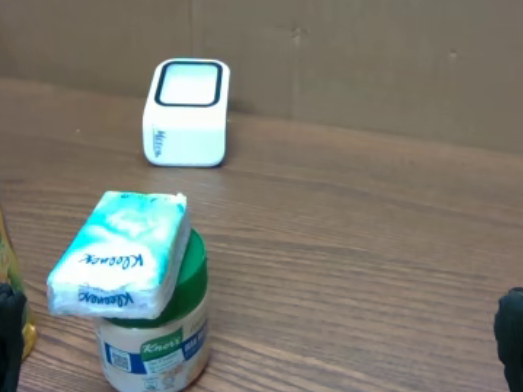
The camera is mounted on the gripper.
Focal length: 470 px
- lateral correction for the green lid at (190, 293): Left.
- Vertical direction from the tool axis to the jar at (153, 349) in wrist view: Down.
- end effector tip to the Kleenex pack at (115, 274) distance: 138 mm.
- the jar at (153, 349) along-axis distance ahead of gripper: 108 mm.
- the jar at (153, 349) L-R distance from jaws: 63 mm left.
